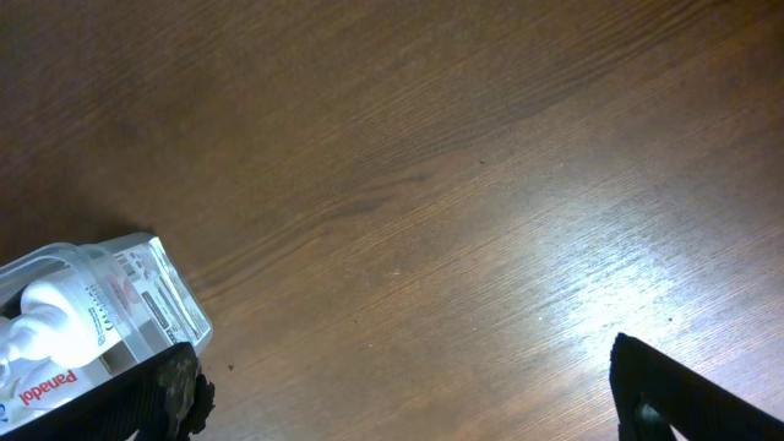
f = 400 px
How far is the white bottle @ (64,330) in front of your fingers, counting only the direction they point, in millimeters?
120 millimeters

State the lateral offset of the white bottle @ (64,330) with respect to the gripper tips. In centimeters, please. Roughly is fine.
left 20 centimeters

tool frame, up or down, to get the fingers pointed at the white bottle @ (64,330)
down

